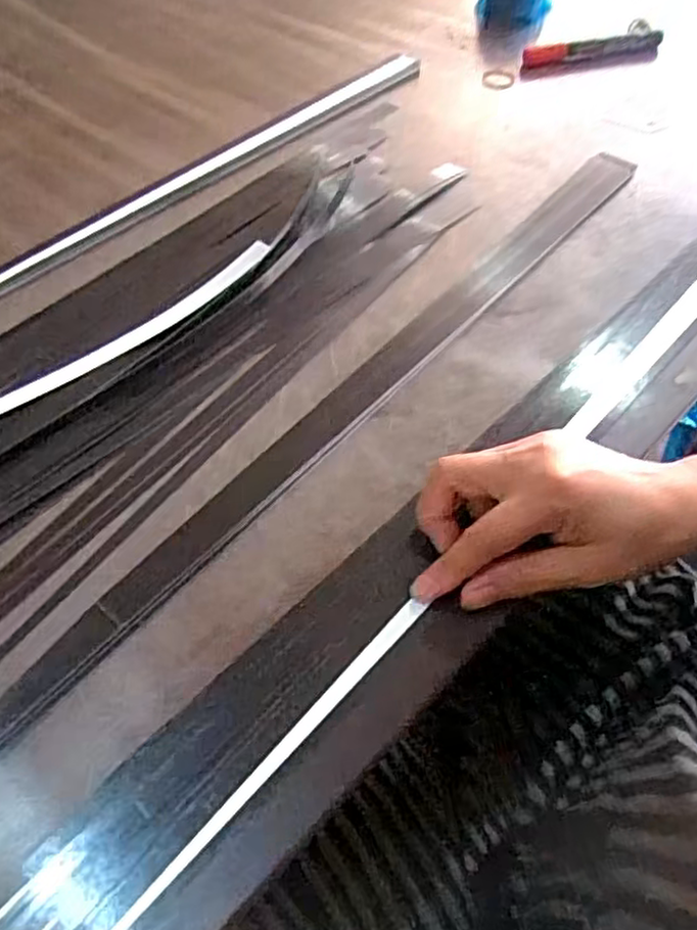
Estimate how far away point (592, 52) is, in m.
0.67
